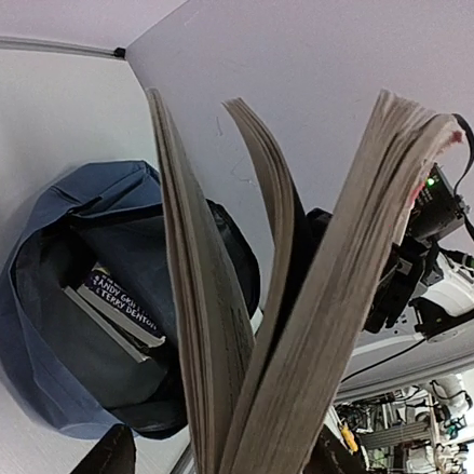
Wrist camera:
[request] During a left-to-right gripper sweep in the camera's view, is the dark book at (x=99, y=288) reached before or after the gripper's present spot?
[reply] before
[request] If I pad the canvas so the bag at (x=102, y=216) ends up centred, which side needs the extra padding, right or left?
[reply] left
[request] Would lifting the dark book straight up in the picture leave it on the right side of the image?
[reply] no
